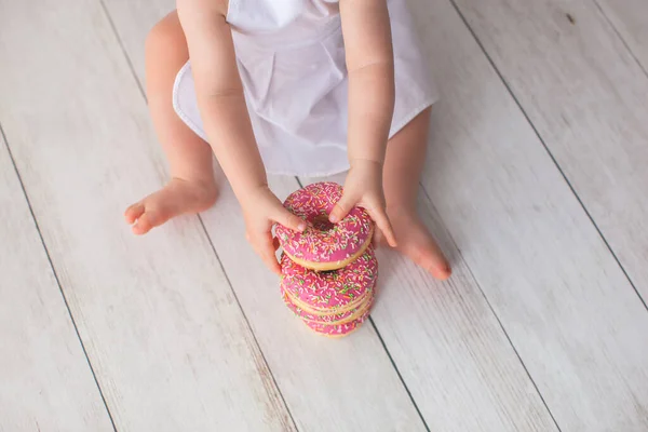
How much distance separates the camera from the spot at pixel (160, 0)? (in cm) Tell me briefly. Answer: 122.4cm or so.
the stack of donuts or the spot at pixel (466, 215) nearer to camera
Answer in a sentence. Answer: The stack of donuts is nearer.
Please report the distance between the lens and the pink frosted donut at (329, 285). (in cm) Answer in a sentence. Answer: It's about 97.4cm away.
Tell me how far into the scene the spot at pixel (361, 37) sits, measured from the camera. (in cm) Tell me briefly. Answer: 97.0cm or so.
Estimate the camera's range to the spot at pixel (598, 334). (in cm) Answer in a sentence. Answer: The spot at pixel (598, 334) sits about 108.3cm away.
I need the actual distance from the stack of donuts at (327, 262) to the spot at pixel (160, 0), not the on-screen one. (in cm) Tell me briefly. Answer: 45.1cm or so.
